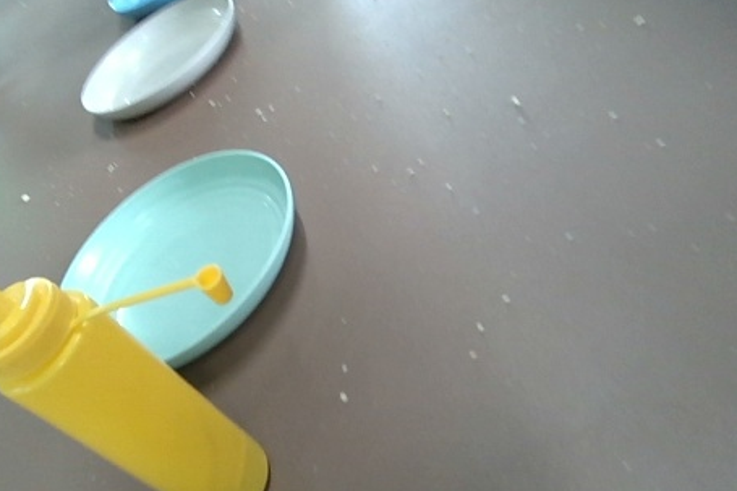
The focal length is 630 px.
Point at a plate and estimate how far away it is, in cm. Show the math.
Position in the image: (169, 51)
Edge pixels: (89, 111), (233, 3)
Apparent span = √((233 − 89)² + (111 − 3)²) = 180 px
True span ≈ 19.2 cm
Depth = focal length × true span / apparent span = 630 × 19.2 / 180 = 67.2 cm
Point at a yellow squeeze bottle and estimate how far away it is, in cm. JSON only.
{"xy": [68, 365], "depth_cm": 22.2}
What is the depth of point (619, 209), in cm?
31.2
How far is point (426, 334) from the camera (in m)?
0.32
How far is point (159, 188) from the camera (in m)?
0.50
